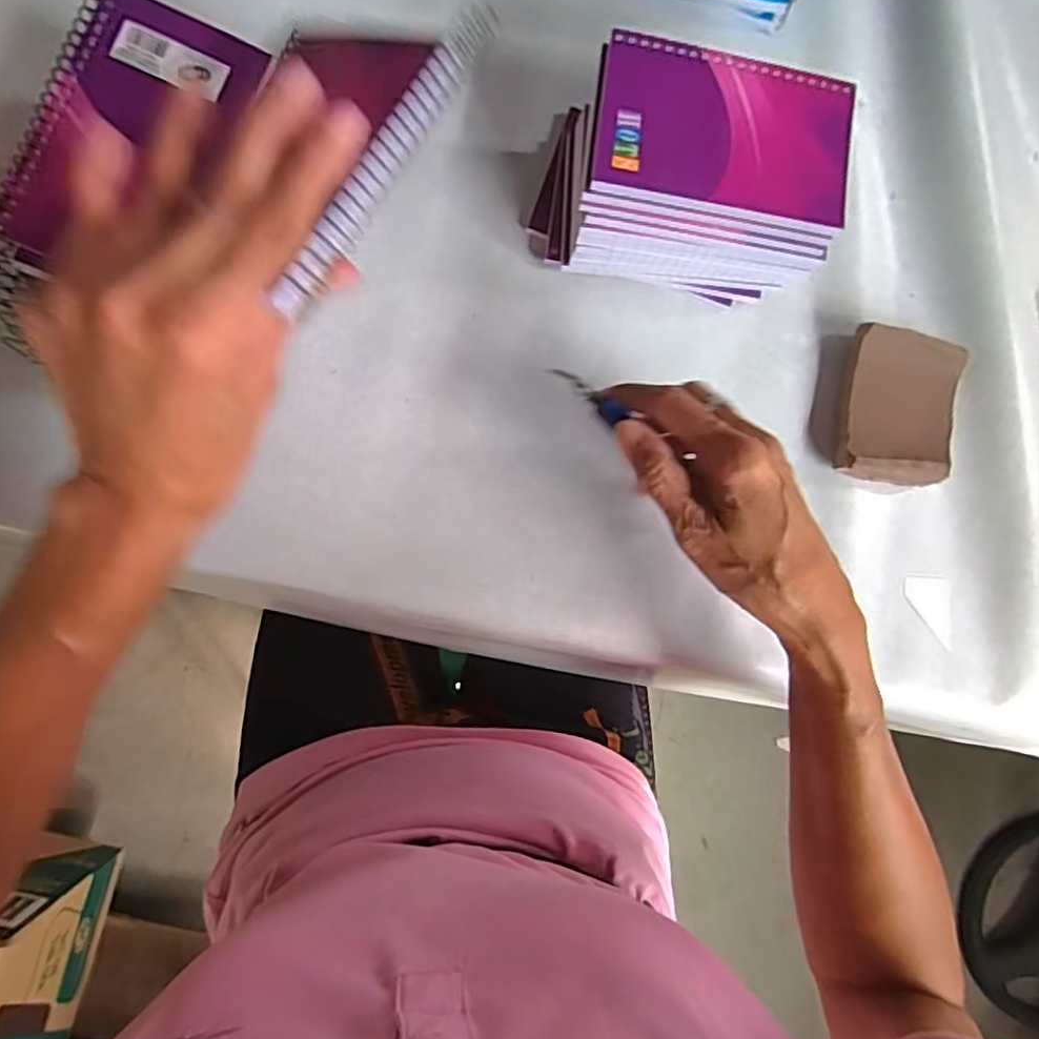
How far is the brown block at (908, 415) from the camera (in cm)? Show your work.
Edges: (911, 329), (887, 485)
Actual span ~ 9.4 cm
Apparent span = sqrt((911 - 887)**2 + (485 - 329)**2) = 158 px
Focal length ~ 630 px
Distance from the camera = focal length * actual span / apparent span = 630 * 9.4 / 158 = 37.5 cm
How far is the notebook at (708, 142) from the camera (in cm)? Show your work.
Edges: (594, 103), (849, 157)
Actual span ~ 13.0 cm
Apparent span = sqrt((849 - 594)**2 + (157 - 103)**2) = 261 px
Distance from the camera = focal length * actual span / apparent span = 630 * 13.0 / 261 = 31.4 cm
